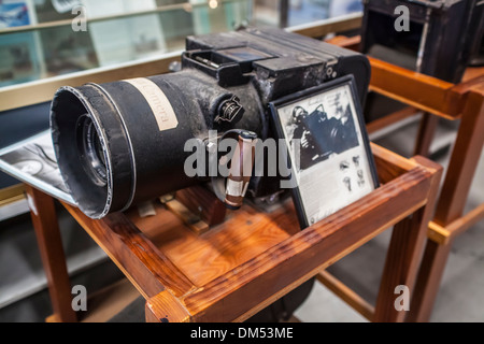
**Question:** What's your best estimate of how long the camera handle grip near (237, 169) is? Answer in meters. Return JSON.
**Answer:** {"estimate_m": 0.13}

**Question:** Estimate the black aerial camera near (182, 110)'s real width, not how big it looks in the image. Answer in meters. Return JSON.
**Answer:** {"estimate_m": 0.24}

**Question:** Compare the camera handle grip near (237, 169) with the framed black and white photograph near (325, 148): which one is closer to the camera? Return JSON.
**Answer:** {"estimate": "camera handle grip"}

